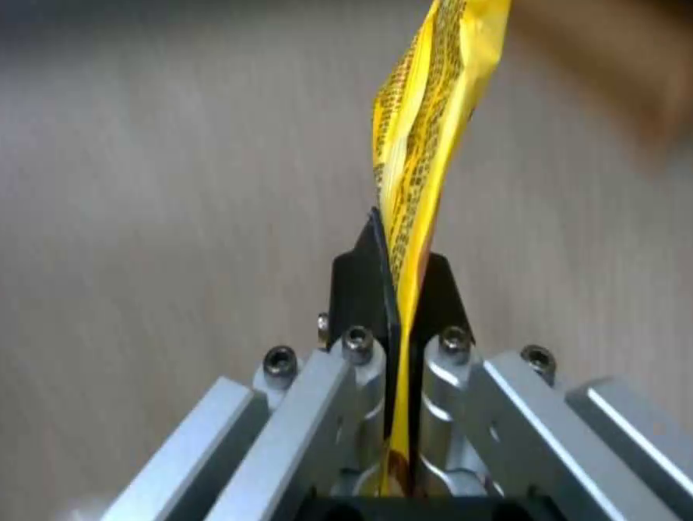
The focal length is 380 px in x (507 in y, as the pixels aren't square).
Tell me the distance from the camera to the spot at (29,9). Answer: 39.7 centimetres
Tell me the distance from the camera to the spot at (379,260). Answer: 11.8 centimetres
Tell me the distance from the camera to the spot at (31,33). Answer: 40.8 centimetres
